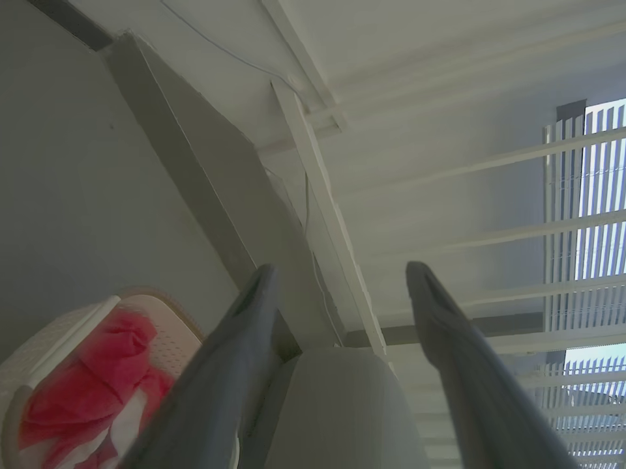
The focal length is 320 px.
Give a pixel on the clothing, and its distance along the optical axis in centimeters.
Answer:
(87, 384), 37.5 centimeters

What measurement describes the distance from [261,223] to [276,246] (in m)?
0.087

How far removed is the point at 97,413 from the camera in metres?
0.368

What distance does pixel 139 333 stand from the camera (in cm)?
43.5

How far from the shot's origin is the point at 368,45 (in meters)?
0.631

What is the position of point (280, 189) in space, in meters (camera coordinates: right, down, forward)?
(-0.104, -0.149, 1.075)

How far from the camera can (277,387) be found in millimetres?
805

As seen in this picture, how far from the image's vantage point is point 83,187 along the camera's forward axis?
0.544 m

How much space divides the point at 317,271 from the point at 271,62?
2.411ft

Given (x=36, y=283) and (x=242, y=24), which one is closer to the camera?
(x=36, y=283)

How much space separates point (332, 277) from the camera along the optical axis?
131.6 centimetres

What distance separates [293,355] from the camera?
933mm

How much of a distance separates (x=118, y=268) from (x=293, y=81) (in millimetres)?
507

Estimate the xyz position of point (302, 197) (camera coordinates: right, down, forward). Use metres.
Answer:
(-0.031, -0.133, 1.153)

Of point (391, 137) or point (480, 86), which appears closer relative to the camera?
point (480, 86)

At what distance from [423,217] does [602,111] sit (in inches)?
22.01

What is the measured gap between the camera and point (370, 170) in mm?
1052

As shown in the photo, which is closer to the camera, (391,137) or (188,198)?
(188,198)
